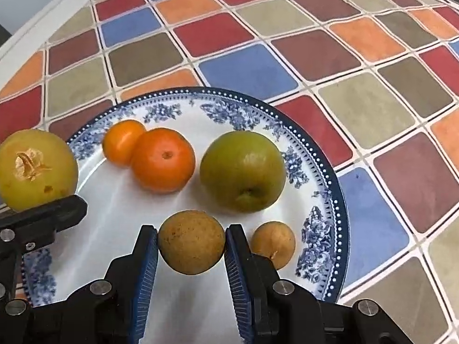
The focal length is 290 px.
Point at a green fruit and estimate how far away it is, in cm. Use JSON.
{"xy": [242, 170], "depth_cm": 14.7}
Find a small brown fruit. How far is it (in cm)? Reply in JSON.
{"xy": [273, 240], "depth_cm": 14.2}
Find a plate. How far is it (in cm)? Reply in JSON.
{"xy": [320, 193], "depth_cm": 16.3}
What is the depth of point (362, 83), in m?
0.218
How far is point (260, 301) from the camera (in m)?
0.072
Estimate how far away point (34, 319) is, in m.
0.063
